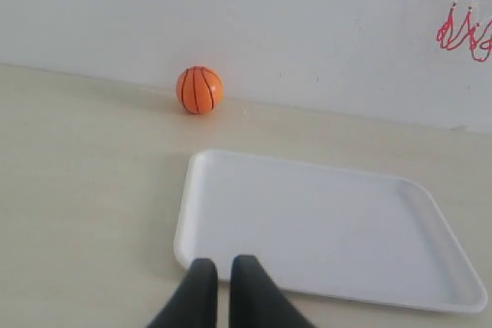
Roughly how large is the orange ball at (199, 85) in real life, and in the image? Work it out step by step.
True size ~ 5.8 cm
Edge pixels: (199, 66), (199, 113)
Apparent size = 113 - 66 = 47 px
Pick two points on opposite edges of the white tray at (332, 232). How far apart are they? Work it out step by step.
True size ~ 26.4 cm
Edge pixels: (181, 209), (463, 252)
Apparent size = sqrt((463 - 181)**2 + (252 - 209)**2) = 285 px
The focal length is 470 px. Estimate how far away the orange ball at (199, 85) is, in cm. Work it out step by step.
Depth = focal length * true size / apparent size = 470 * 5.8 / 47 = 58.0 cm
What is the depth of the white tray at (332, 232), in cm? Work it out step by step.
Depth = focal length * true size / apparent size = 470 * 26.4 / 285 = 43.5 cm
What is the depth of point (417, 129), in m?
0.685
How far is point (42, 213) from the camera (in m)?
0.410
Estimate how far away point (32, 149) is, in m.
0.492
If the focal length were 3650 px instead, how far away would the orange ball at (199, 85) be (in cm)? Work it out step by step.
Depth = focal length * true size / apparent size = 3650 * 5.8 / 47 = 450.4 cm
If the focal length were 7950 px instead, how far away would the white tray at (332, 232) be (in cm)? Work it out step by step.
Depth = focal length * true size / apparent size = 7950 * 26.4 / 285 = 736.4 cm
